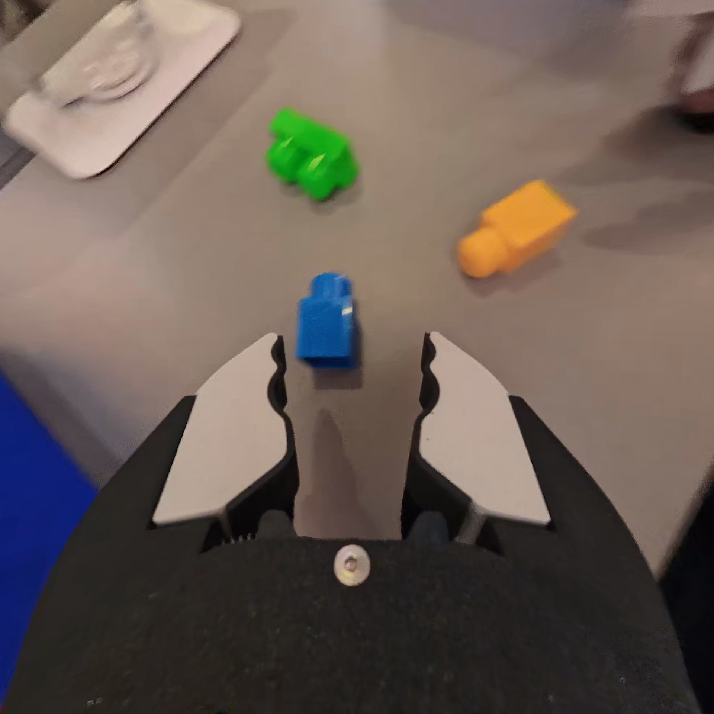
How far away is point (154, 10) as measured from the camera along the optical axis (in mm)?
322

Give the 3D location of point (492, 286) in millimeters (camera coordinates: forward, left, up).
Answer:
(198, -90, 47)

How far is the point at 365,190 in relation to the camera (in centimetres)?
23.2

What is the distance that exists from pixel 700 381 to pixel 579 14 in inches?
12.00

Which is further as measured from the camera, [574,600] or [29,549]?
[29,549]

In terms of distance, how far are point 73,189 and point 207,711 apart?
397 millimetres

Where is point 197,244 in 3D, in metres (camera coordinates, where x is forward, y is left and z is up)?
(0.241, 0.129, 0.090)

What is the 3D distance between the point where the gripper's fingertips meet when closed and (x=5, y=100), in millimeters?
503

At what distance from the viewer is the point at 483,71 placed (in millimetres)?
244

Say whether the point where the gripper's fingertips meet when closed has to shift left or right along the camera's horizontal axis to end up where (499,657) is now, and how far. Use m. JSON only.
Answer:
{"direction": "right", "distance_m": 0.020}

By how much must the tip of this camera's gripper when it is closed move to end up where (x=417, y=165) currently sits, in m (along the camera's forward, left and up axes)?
(0.088, -0.047, 0.138)

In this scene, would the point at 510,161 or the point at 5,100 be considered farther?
the point at 5,100

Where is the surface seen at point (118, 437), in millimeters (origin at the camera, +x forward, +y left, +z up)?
(209, 167, -56)

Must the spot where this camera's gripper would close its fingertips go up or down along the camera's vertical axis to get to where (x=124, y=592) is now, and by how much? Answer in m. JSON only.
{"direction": "down", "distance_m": 0.048}

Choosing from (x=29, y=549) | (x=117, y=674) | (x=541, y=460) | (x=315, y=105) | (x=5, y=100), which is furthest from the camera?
(x=5, y=100)

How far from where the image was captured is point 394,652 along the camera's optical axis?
0.040 meters

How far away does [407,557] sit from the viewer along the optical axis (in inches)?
1.96

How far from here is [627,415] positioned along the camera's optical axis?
0.168m

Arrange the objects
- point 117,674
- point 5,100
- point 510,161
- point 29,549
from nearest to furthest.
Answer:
1. point 117,674
2. point 29,549
3. point 510,161
4. point 5,100

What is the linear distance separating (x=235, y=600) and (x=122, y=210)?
1.086 feet

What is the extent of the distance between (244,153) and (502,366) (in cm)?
27.2

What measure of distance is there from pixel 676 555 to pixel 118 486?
1.142ft

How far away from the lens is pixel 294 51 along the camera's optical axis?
28.2 cm

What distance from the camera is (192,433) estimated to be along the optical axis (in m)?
0.077

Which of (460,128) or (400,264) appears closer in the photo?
(400,264)

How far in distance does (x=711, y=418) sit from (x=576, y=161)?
18.3 centimetres

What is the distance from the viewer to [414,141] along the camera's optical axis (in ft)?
0.777
